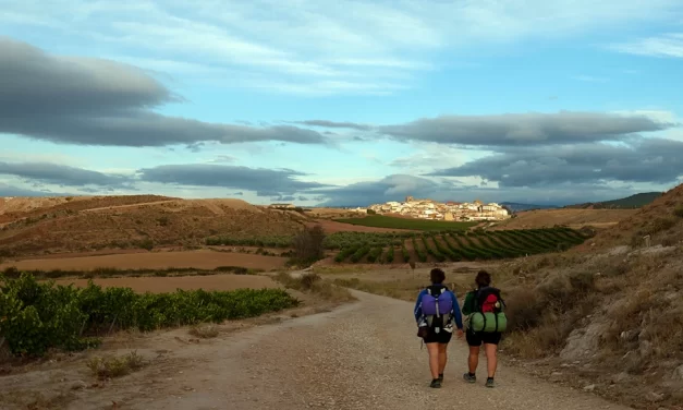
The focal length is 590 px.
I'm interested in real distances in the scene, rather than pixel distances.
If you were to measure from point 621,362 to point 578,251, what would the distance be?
26447mm

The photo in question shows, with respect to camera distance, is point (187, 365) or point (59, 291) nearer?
point (187, 365)

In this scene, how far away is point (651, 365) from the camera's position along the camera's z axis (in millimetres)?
9672

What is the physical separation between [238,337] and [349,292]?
21.7 meters

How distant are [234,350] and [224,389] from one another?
4498mm

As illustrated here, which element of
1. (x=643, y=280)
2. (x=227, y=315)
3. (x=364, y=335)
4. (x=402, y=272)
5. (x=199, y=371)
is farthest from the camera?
(x=402, y=272)

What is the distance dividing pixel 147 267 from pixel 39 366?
5552 cm

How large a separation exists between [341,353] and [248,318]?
9685 mm

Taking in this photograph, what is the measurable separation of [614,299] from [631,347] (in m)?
2.77

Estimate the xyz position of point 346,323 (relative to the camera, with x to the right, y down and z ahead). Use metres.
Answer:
(0.20, 4.42, 21.92)

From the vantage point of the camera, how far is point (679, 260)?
14180 mm

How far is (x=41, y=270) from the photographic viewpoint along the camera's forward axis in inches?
2272

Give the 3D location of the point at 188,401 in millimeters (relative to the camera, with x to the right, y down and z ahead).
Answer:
(-2341, 3018, 8992)

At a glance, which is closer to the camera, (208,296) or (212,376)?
(212,376)

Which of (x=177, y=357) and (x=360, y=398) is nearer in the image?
(x=360, y=398)

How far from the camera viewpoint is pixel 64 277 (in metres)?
54.2

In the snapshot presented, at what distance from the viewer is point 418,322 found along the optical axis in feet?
33.4

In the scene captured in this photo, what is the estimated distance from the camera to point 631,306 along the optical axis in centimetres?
1155

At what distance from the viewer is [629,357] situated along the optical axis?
10.4 metres

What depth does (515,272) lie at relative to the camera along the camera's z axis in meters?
31.4

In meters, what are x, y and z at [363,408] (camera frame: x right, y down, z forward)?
(0.32, 3.02, 8.70)

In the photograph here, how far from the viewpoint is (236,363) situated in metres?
12.4

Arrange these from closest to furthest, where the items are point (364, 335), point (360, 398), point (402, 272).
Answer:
1. point (360, 398)
2. point (364, 335)
3. point (402, 272)
